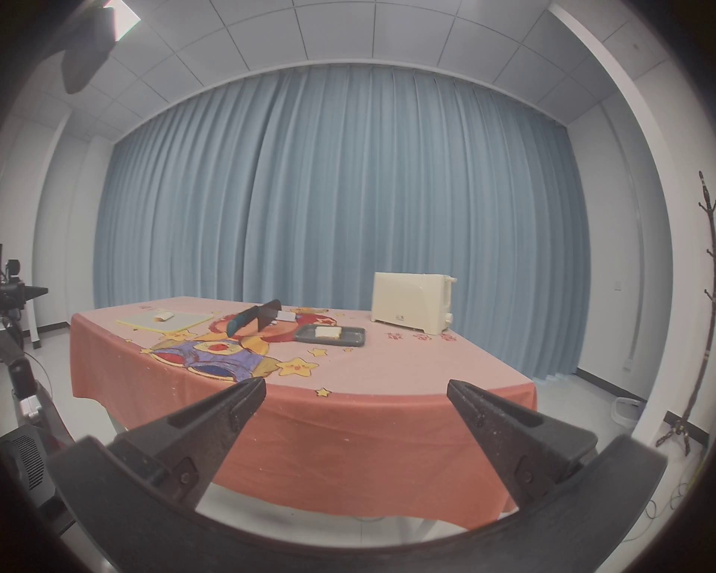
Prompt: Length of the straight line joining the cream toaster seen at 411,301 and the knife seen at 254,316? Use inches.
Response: 15.6 inches

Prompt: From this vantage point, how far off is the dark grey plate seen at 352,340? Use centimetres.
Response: 40.4 centimetres

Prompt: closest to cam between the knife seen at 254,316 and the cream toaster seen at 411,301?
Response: the knife

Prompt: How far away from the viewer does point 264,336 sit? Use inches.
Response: 15.9 inches

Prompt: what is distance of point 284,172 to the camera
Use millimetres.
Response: 1222 millimetres

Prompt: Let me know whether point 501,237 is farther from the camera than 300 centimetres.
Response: no

